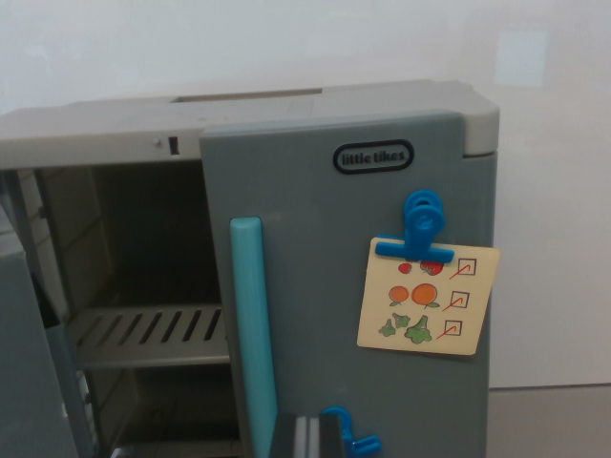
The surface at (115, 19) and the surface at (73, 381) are 0.393 m apart.
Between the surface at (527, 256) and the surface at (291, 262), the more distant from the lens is the surface at (527, 256).
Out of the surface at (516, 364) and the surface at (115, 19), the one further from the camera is the surface at (516, 364).
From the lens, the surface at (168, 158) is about 0.374 m away.
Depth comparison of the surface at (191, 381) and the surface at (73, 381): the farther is the surface at (191, 381).
